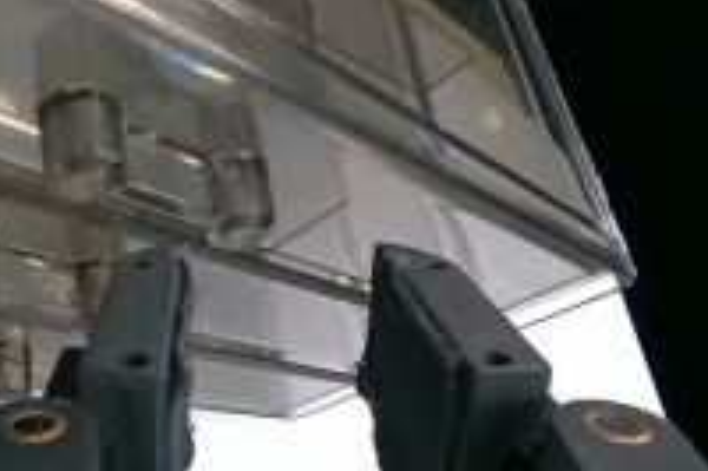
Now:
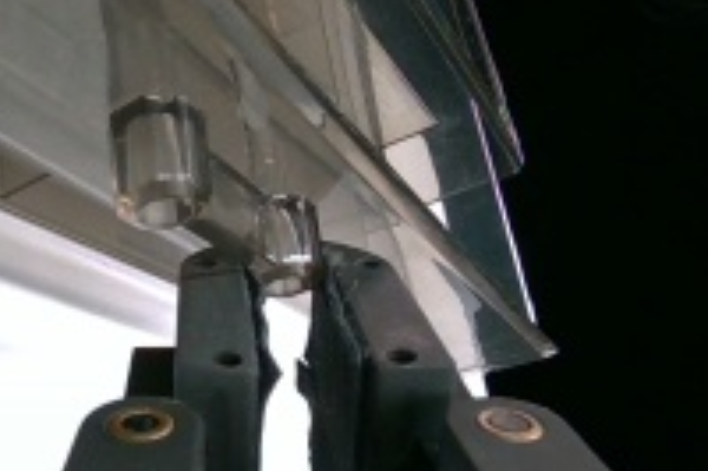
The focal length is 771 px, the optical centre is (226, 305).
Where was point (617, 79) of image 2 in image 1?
out of view
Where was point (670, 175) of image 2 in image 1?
out of view
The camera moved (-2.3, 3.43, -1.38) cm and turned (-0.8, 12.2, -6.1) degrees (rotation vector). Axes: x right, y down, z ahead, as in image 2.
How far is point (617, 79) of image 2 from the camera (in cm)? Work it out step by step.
Same point in image 1: out of view, so can't triangulate
Depth ≈ 128.4 cm
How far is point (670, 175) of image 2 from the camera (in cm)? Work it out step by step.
Same point in image 1: out of view, so can't triangulate
Depth ≈ 119.0 cm
